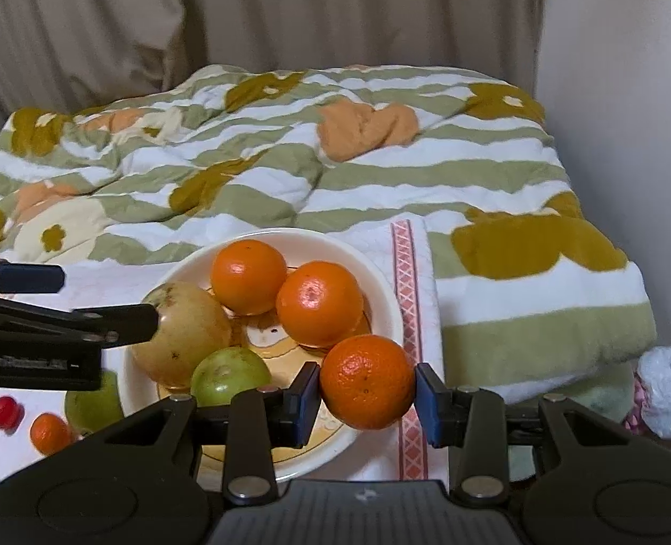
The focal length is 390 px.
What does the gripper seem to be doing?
Moving an orange fruit to or from the dish

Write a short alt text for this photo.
A black gripper holds an orange fruit over a white plate of fruit, with a striped, patterned blanket behind it.

How far is the mandarin @ [367, 382] from where the picture was taken, in mm?
126 mm.

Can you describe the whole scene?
A black gripper holds an orange citrus fruit above a round white dish with more fruit in it, set on a white cloth with a red patterned stripe. Behind it is a bed-like surface covered with a green and white striped blanket with mustard and peach shapes, in front of a grey-brown curtain. A few more small fruits lie to the left of the dish, next to part of another black device.

Tell me how far it is between the white bowl @ [389, 306] and the mandarin @ [367, 382]. (Unit: mm)
133 mm.

Work out how far the green apple @ [229, 375] is from the camera's viewpoint. (Unit: mm)
214 mm.

